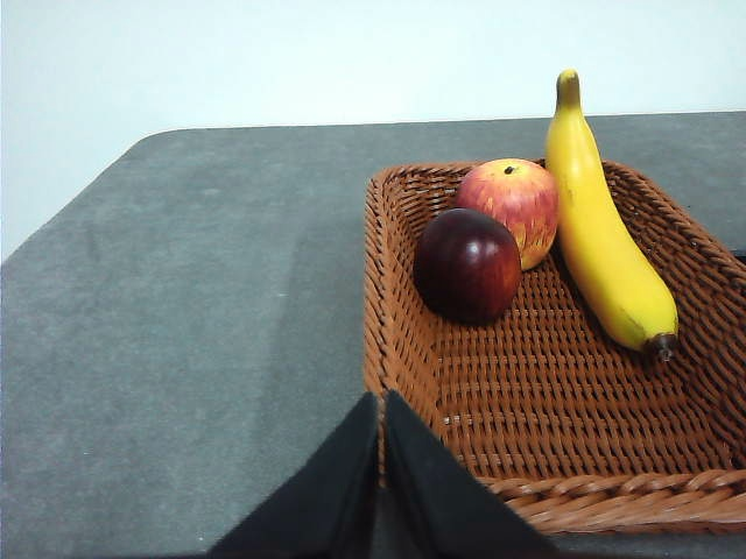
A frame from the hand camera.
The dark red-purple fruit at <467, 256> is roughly 6.3 cm across.
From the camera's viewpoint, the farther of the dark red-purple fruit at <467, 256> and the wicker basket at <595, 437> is the dark red-purple fruit.
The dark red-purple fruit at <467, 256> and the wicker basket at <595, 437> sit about 11.0 cm from each other.
